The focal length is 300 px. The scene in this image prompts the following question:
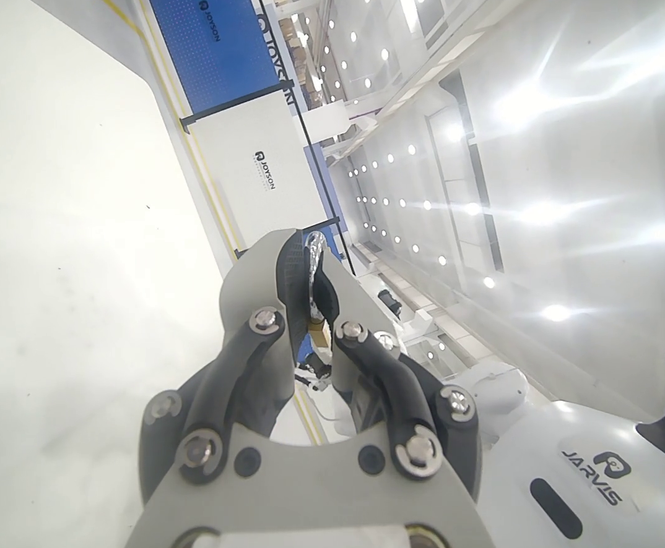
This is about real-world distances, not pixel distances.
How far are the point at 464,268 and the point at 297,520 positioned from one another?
7.39 meters

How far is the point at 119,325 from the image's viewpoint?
0.33 meters

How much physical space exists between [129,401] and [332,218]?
3051mm

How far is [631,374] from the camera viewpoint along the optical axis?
408.7cm

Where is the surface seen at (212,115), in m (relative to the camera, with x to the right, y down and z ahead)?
(-1.227, -1.618, 2.857)

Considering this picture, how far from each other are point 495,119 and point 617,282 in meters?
3.08

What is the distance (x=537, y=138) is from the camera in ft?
14.09

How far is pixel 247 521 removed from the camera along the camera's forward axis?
6.6 cm

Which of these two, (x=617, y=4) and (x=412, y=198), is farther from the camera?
(x=412, y=198)

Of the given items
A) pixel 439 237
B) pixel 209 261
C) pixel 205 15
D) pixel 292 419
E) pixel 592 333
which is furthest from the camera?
pixel 439 237

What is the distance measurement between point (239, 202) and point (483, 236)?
16.225 feet

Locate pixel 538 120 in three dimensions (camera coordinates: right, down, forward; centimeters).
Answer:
(303.2, -224.7, 418.0)

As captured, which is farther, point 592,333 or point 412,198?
point 412,198

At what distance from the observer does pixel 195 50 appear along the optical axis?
8.701 feet

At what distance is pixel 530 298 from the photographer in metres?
5.37

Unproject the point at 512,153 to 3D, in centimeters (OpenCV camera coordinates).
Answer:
(296.0, -196.8, 475.4)

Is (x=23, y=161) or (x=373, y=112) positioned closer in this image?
(x=23, y=161)

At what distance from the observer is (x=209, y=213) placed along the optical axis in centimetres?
295.2

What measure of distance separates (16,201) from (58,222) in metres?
0.04

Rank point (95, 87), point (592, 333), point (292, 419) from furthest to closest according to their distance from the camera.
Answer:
1. point (592, 333)
2. point (292, 419)
3. point (95, 87)

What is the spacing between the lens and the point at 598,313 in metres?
4.32

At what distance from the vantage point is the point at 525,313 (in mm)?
5595

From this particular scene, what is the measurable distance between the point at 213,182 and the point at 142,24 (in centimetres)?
158.6
